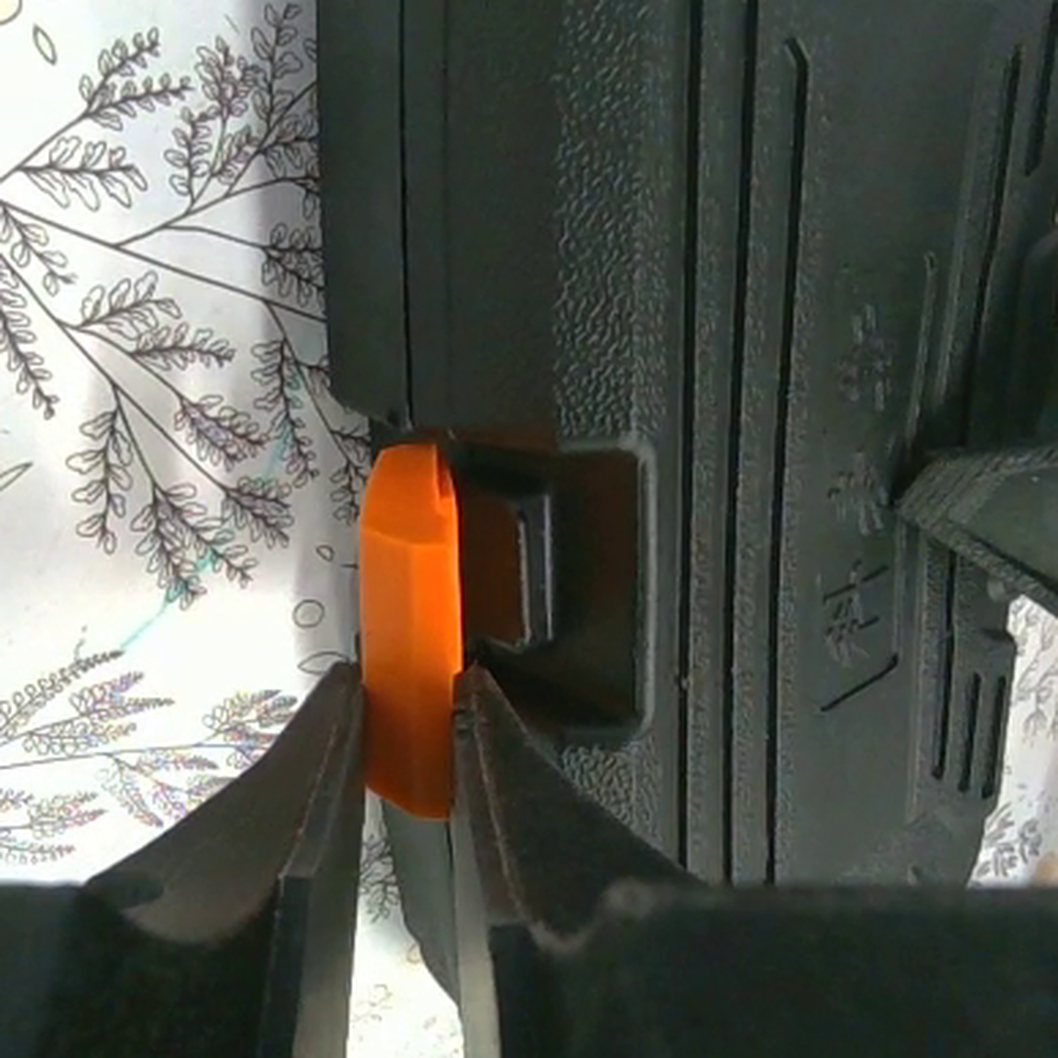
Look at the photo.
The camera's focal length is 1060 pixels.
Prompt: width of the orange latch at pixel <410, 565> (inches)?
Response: approx. 0.5 in

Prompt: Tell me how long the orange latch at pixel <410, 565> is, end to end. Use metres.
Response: approx. 0.051 m

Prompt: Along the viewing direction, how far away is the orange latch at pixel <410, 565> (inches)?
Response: approx. 5.0 in

